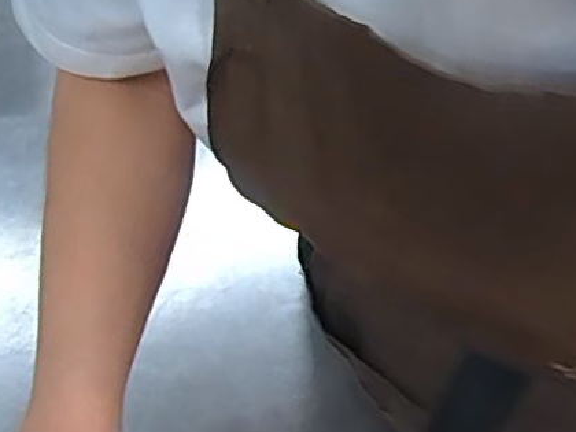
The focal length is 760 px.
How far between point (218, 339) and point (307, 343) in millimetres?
65

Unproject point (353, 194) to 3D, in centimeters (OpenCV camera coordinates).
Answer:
(2.1, -0.7, 26.9)

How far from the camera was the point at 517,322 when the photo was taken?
0.271 m

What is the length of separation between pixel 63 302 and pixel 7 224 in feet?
1.082

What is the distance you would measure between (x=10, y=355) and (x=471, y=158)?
437mm

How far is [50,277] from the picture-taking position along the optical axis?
1.240 feet

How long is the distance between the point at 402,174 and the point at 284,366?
1.057ft

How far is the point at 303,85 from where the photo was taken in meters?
0.254

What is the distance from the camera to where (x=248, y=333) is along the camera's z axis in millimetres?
559

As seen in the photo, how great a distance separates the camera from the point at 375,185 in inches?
10.19

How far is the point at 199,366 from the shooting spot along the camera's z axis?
534 millimetres

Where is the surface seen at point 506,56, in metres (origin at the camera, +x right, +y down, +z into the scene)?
(0.057, -0.041, 0.215)

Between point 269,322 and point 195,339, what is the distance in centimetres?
5.8

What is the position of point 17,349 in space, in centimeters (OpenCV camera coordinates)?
(-20.9, 10.2, 55.7)

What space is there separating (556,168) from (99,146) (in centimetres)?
23.7

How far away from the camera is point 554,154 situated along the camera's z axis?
0.691 ft

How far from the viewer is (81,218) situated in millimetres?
375

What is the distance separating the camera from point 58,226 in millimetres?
378
